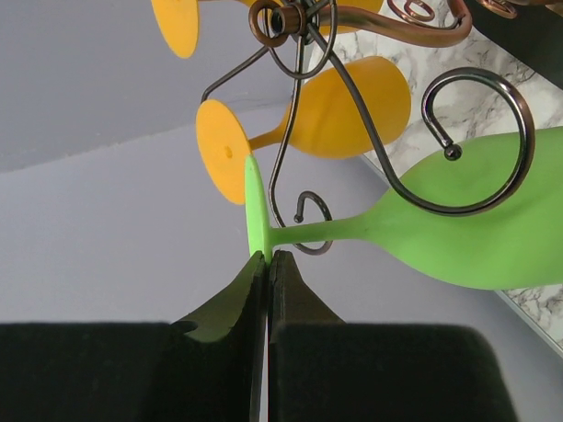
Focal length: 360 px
[request] I want to know how far the spot at pixel (x=349, y=11) is from the spot at pixel (x=132, y=157).
Options: 0.478 m | 0.719 m | 0.318 m
[reply] 0.478 m
[request] I want to know how far the spot at pixel (x=497, y=39) is from the spot at pixel (x=265, y=88).
Options: 0.421 m | 0.609 m | 0.291 m
[reply] 0.421 m
[request] I want to know how far the spot at pixel (x=185, y=182) is from the spot at pixel (x=421, y=296).
Options: 0.776 m | 0.393 m
[reply] 0.393 m
[request] Need depth of the spot at pixel (x=349, y=11) from the camera.
Options: 0.190 m | 0.117 m
[reply] 0.190 m
[request] depth from camera for the spot at pixel (x=265, y=88)
Options: 0.321 m | 0.701 m
[reply] 0.701 m
[request] please estimate depth for the spot at pixel (x=185, y=182)
Options: 0.164 m | 0.305 m | 0.088 m | 0.567 m
[reply] 0.567 m
[request] Check whether the distance from the camera to the spot at pixel (x=132, y=157) exceeds 1.1 m.
Options: No | Yes
[reply] No
[request] Is the separation between the spot at pixel (x=421, y=296) and the camera under 0.4 m?
Options: No | Yes
[reply] No
